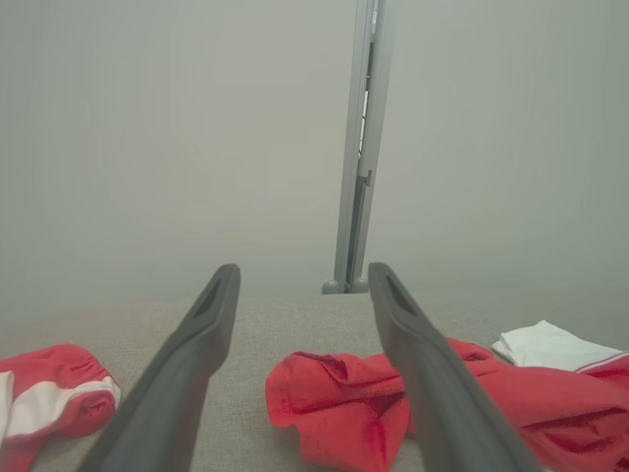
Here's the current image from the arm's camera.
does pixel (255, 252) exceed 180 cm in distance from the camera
No.

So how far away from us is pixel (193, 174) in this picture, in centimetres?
About 63.5 cm.

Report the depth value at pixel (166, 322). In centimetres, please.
About 38.3 cm.

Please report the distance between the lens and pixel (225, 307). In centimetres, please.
About 8.7 cm.

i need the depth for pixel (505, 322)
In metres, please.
About 0.425 m.

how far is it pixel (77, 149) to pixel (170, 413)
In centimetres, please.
About 69.9 cm.

